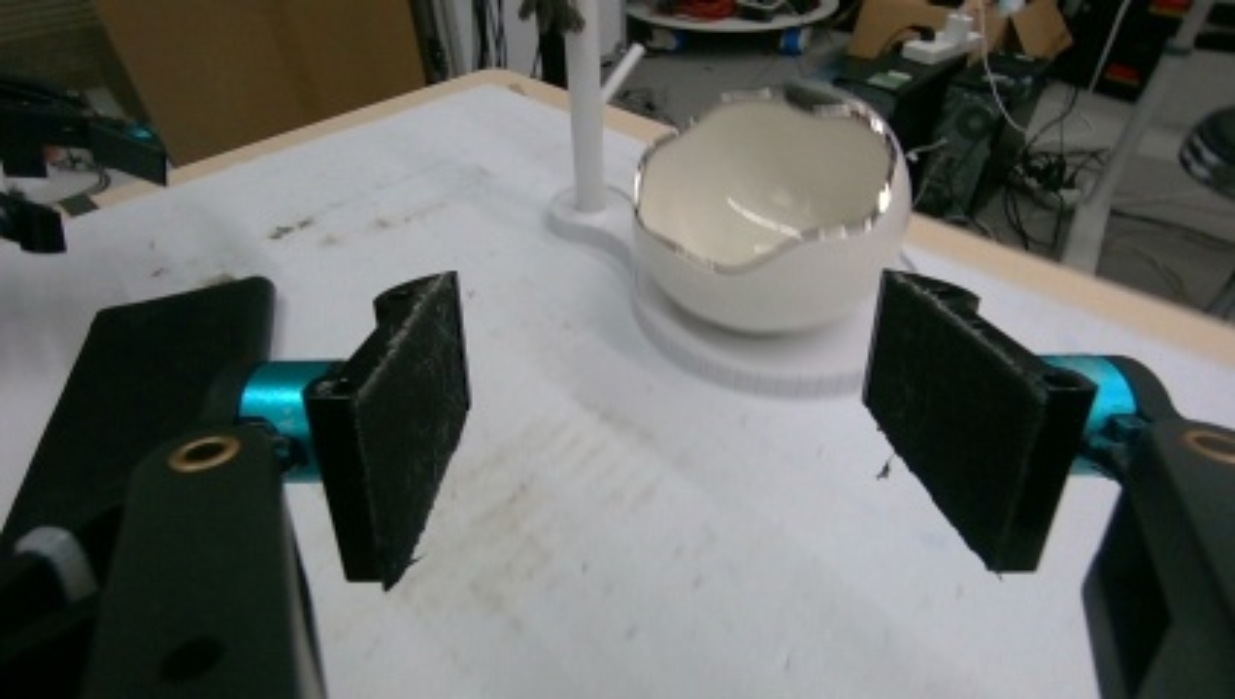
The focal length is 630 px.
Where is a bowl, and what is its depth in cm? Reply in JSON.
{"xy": [770, 187], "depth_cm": 35.6}
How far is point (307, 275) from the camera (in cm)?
40.8
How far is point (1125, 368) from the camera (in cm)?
8.5
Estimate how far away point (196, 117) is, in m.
1.664
